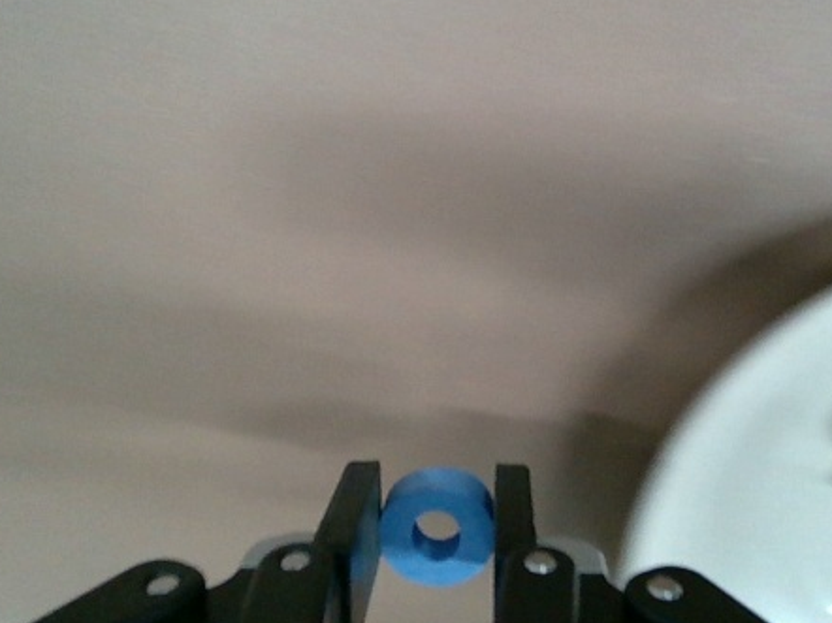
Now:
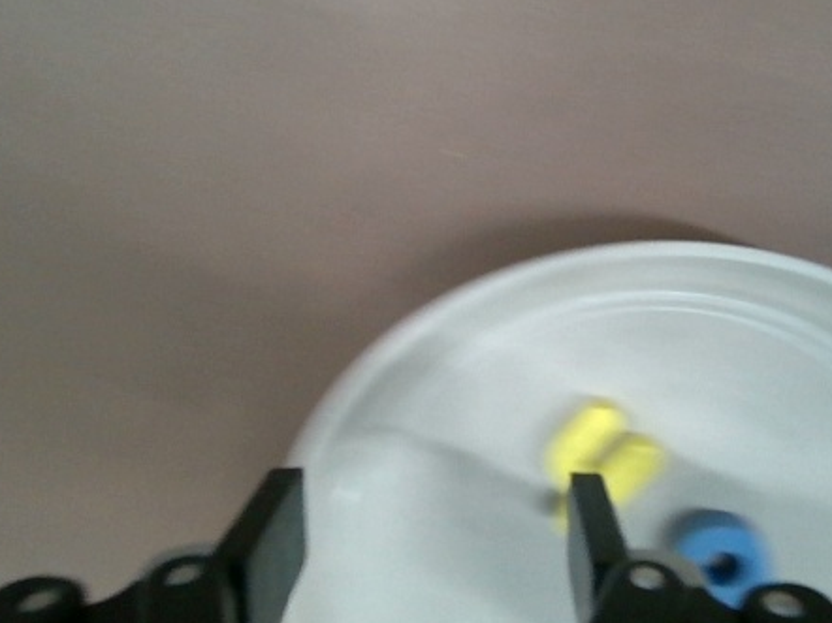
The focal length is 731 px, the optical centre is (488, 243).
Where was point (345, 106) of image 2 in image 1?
[645, 123]
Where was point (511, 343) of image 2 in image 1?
[827, 338]
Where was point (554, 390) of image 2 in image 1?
out of view
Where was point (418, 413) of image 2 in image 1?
[738, 415]
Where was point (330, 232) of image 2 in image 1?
[628, 251]
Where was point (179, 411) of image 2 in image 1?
[463, 448]
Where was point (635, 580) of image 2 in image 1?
on the gripper
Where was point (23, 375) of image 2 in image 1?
[285, 438]
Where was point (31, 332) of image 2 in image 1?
[293, 393]
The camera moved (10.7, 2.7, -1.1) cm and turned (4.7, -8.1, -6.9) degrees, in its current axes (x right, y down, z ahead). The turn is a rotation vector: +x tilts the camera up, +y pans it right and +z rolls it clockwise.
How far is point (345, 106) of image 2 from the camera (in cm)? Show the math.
Same point in image 1: (645, 123)
Lens distortion: small
With the camera's turn undone = (645, 123) rotated by (-4.7, 8.1, 6.9) degrees = (765, 207)
Shift in x = 765 - 345 = 420 px
Pixels from centre = 765 - 488 = 277 px
Depth = (focal length * move right - pixels from centre * move ahead) / shift = (731 * 10.7 - 277 * (-1.1)) / 420 = (7821.7 - (-304.7)) / 420 = 8126.4 / 420 = 19.3 cm
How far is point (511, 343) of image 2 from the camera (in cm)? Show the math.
Same point in image 1: (827, 338)
Lens distortion: small
With the camera's turn undone = (827, 338) rotated by (-4.7, 8.1, 6.9) degrees = (950, 461)
Shift in x = 950 - 511 = 439 px
Pixels from centre = 950 - 488 = 462 px
Depth = (focal length * move right - pixels from centre * move ahead) / shift = (731 * 10.7 - 462 * (-1.1)) / 439 = (7821.7 - (-508.2)) / 439 = 8329.9 / 439 = 19.0 cm
